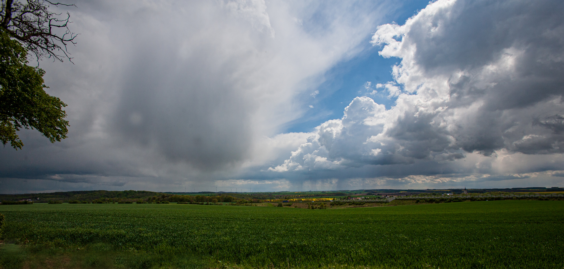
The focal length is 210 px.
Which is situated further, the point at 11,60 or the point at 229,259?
the point at 11,60

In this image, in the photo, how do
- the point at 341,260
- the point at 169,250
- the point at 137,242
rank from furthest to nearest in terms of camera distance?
1. the point at 137,242
2. the point at 169,250
3. the point at 341,260

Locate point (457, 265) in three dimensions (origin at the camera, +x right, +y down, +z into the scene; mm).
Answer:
(9208, 6826, 11094)

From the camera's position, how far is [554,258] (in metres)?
12.0

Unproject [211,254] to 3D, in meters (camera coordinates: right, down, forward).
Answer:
(-4.46, 7.62, 13.46)

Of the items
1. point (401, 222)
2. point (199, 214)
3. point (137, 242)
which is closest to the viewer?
point (137, 242)

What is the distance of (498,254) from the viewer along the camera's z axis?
40.8 feet

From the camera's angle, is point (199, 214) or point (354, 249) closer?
point (354, 249)

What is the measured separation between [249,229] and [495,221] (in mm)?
31137

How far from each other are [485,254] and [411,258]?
4704 millimetres

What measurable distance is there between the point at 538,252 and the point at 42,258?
28713 mm

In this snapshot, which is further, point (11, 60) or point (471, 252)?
point (11, 60)

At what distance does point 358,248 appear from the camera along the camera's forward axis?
13.9m

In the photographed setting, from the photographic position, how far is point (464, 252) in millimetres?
12984

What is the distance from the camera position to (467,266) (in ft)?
35.4

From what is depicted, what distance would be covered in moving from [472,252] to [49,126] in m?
35.7

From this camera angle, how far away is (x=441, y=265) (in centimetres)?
1101

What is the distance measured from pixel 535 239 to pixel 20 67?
135 feet

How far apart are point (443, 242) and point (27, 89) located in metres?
35.0

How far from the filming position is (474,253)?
12.7m

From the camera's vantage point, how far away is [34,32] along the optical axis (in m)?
14.6

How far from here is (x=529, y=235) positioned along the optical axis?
57.4 feet

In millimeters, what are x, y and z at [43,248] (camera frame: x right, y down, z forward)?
(-15839, 7577, 14086)
